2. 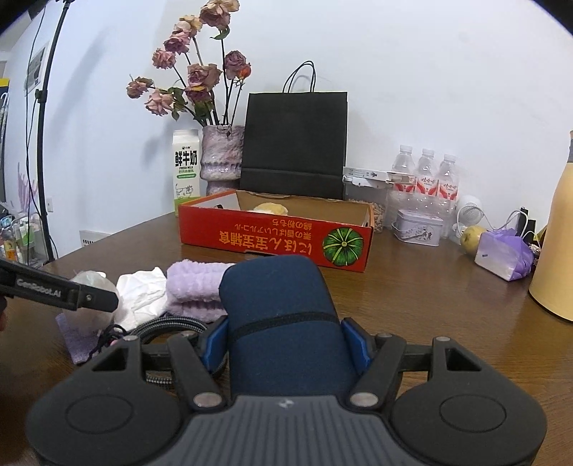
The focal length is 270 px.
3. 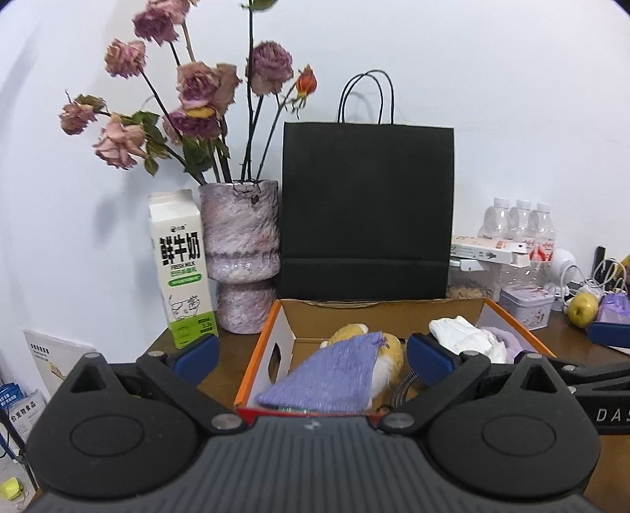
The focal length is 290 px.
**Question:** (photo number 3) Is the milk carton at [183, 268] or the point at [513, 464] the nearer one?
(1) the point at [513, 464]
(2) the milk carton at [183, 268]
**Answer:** 1

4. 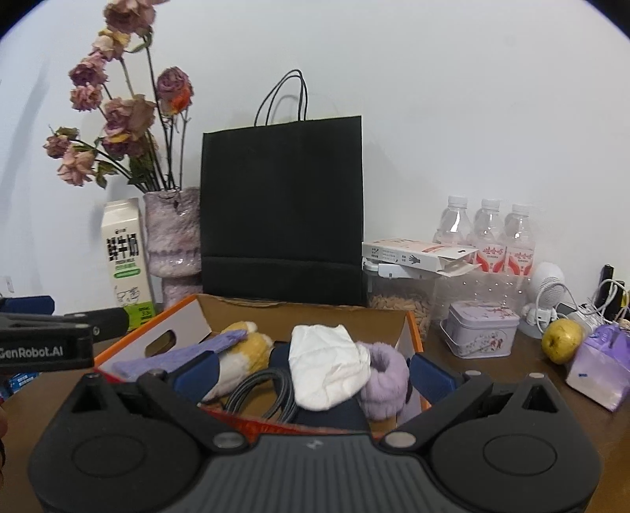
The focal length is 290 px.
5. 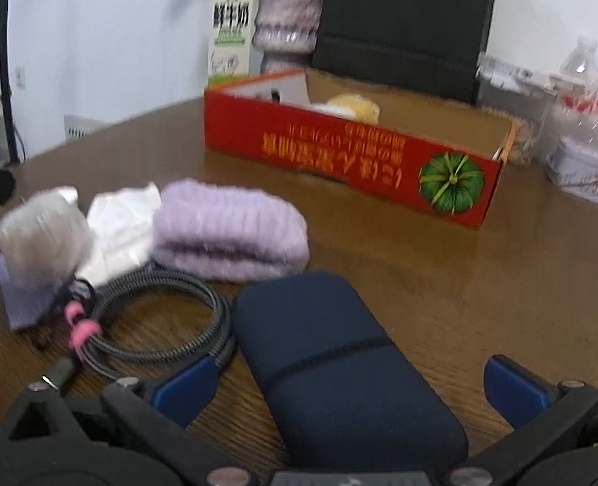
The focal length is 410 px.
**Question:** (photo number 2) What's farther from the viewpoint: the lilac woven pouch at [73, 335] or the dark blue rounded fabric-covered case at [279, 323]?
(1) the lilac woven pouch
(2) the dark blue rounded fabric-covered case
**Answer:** 1

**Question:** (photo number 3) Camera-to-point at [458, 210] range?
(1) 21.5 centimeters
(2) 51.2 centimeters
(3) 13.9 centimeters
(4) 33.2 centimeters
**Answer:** 2

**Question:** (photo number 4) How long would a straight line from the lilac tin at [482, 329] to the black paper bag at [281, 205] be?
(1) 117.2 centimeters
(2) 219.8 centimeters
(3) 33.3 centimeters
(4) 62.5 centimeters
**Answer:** 3

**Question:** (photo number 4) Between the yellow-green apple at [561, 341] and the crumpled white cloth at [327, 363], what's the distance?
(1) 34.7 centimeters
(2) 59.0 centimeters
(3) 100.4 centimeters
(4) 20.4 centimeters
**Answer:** 1

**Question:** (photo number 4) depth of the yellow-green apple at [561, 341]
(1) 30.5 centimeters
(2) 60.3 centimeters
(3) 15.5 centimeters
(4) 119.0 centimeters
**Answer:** 1

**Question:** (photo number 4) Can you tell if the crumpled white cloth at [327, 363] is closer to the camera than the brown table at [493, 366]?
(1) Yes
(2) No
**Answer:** 1

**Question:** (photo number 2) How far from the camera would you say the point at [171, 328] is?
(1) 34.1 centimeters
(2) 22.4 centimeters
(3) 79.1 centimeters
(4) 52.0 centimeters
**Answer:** 2

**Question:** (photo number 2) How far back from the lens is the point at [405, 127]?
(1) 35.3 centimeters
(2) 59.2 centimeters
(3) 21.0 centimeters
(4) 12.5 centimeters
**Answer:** 2

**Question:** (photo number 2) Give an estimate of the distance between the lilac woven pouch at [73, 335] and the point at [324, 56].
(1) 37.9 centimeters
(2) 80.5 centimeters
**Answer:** 2

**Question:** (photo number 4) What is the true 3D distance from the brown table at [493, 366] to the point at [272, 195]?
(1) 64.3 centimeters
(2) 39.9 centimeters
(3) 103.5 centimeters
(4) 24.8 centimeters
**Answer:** 2

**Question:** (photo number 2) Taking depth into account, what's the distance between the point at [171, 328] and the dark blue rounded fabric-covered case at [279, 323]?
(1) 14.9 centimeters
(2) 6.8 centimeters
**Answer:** 1

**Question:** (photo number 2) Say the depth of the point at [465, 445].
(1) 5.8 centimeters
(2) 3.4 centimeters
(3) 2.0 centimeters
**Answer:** 2

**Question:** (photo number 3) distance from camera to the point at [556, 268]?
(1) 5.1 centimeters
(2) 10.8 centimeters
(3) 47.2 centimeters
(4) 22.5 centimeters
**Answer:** 3

